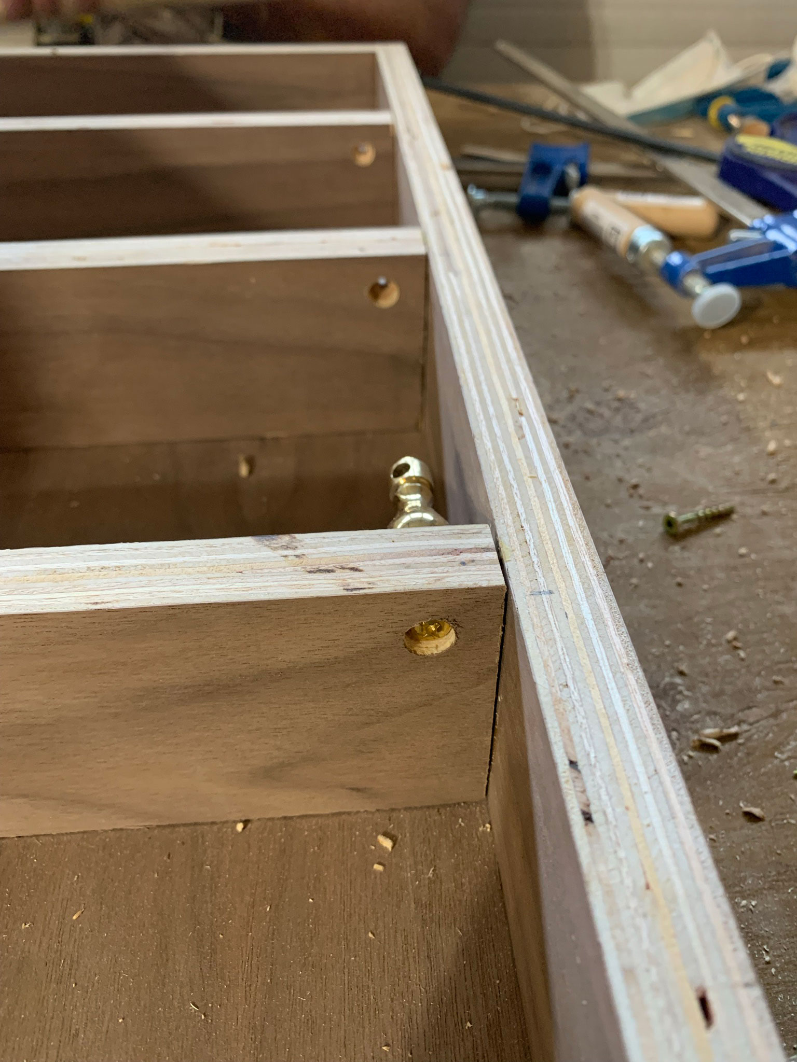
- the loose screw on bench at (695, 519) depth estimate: 0.349 m.
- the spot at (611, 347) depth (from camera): 0.418 m.
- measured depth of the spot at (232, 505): 0.348 m.
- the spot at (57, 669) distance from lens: 0.253 m.
